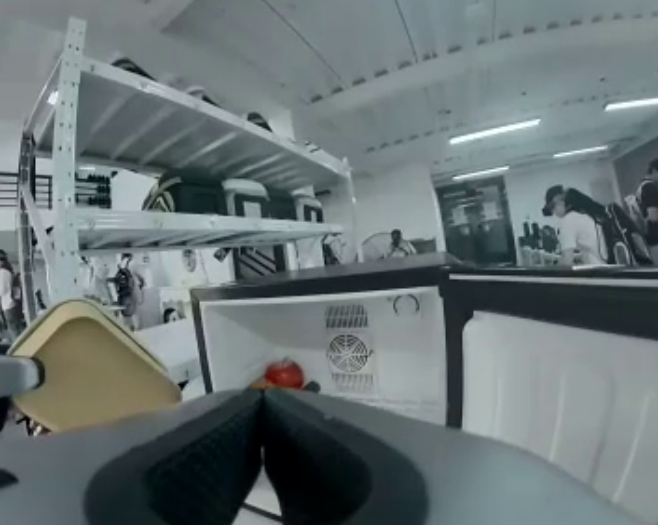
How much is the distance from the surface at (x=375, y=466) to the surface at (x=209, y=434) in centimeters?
4 centimeters
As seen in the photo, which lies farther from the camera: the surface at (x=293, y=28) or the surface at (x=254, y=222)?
the surface at (x=293, y=28)
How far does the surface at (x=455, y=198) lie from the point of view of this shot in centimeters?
506 centimeters
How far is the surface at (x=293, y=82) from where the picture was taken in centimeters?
237 centimeters
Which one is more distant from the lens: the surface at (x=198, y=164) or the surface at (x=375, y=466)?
the surface at (x=198, y=164)
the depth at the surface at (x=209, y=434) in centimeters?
7 centimeters
